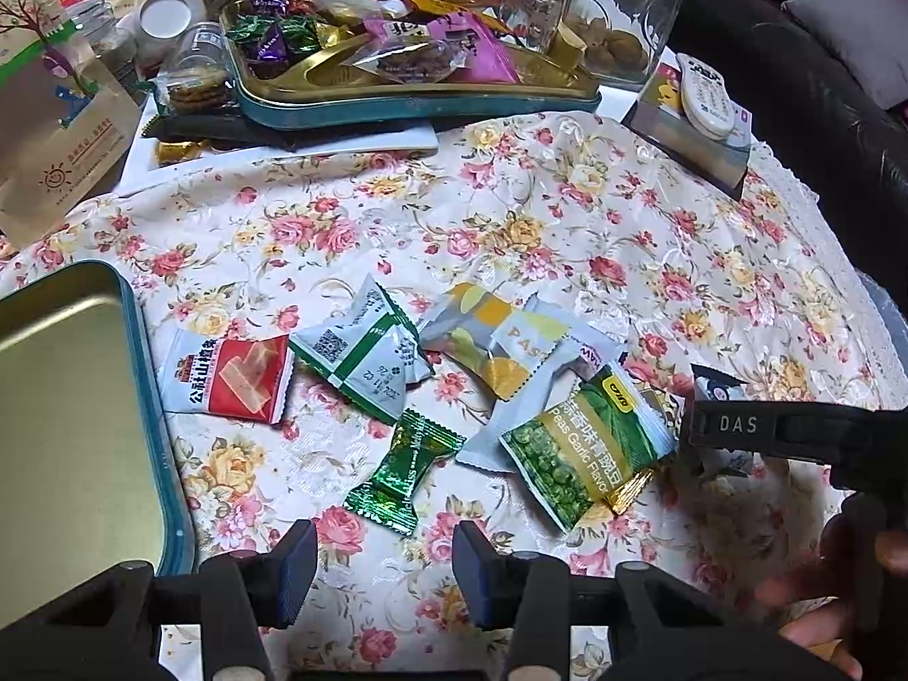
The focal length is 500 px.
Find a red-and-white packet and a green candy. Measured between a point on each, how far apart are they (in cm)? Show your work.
Red-and-white packet: pixel (228, 379), depth ≈ 23.3 cm
Green candy: pixel (403, 470), depth ≈ 21.6 cm
Difference in the image plane ≈ 9.3 cm
Depth difference = 23.3 − 21.6 = 1.7 cm
Distance = √(difference in the image plane² + depth difference²) = √(9.3² + 1.7²) = 9.5 cm
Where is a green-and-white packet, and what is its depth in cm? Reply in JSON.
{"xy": [363, 352], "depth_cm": 22.1}
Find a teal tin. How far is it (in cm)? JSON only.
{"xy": [418, 92], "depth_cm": 28.0}
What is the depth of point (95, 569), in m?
0.204
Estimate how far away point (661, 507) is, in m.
0.223
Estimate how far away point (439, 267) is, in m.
0.274
